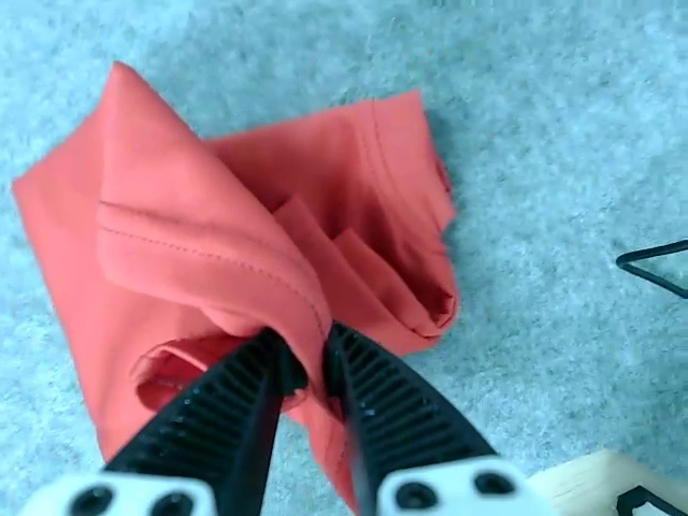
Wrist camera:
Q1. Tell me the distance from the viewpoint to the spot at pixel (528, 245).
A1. 0.226 metres

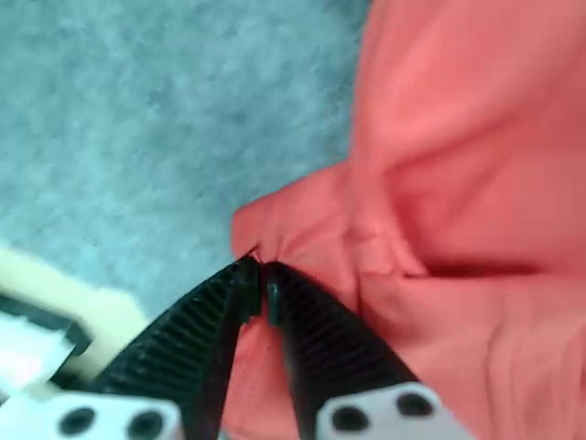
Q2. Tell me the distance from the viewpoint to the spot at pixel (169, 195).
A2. 0.111 metres

